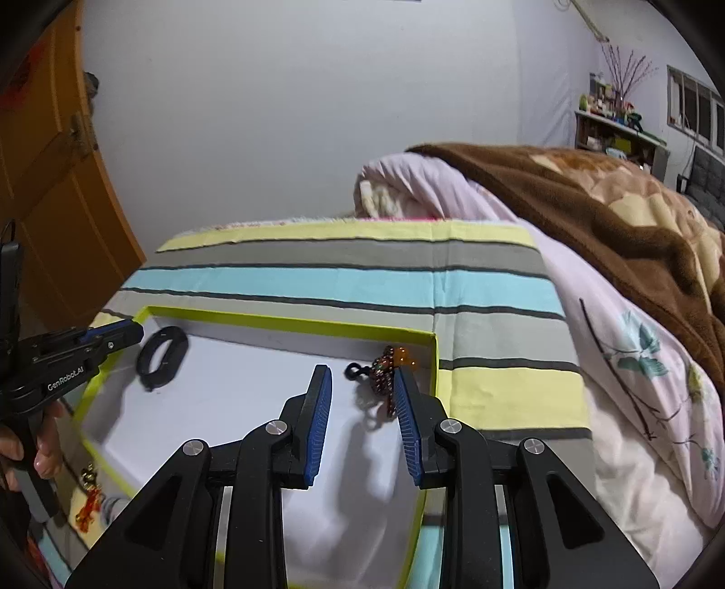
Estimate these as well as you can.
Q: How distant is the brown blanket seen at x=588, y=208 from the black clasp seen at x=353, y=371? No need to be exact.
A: 0.50m
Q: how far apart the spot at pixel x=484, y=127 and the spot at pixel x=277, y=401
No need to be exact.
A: 1.63m
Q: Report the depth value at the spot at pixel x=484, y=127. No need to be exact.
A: 1.20m
